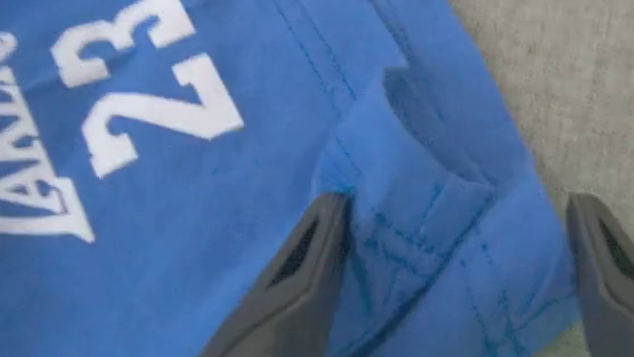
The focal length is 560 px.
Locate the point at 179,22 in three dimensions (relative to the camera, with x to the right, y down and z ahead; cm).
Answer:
(-3.7, -4.3, 16.3)

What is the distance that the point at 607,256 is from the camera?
0.084 meters

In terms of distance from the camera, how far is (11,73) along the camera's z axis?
0.541 ft

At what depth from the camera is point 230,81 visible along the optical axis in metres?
0.152

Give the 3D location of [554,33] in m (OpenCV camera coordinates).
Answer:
(0.068, -0.042, 0.152)

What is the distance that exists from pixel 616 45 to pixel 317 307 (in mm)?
116

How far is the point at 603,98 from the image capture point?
140 mm

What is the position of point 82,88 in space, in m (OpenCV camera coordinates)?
(-0.058, -0.023, 0.159)

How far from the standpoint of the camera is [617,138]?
0.441ft

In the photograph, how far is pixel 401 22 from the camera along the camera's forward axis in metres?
0.150

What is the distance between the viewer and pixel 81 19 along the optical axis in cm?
16.9

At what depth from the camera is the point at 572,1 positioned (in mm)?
154

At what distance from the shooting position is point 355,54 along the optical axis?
14.2 centimetres
